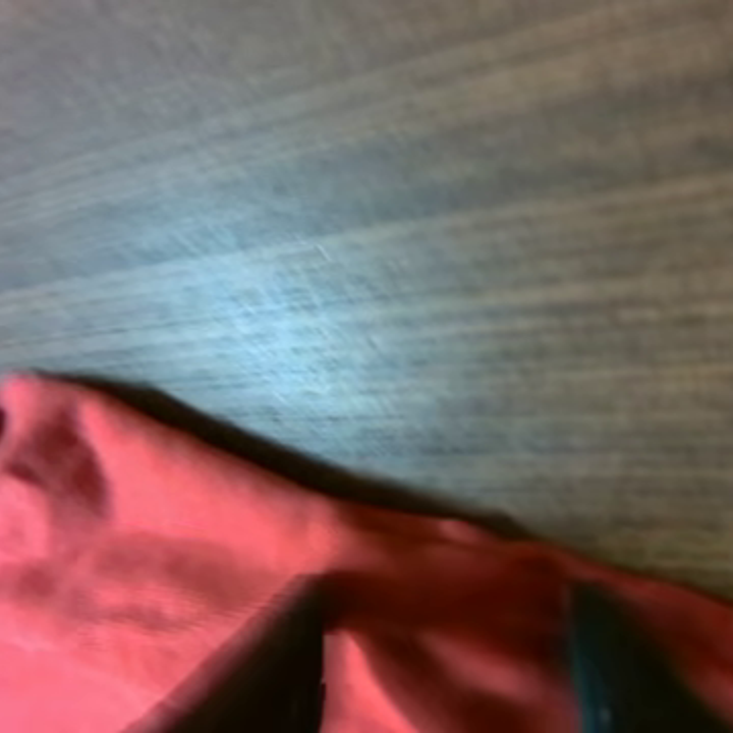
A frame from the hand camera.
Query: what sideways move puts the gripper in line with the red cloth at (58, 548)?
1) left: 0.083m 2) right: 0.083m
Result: 1
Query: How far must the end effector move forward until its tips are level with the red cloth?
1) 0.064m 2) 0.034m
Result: 2
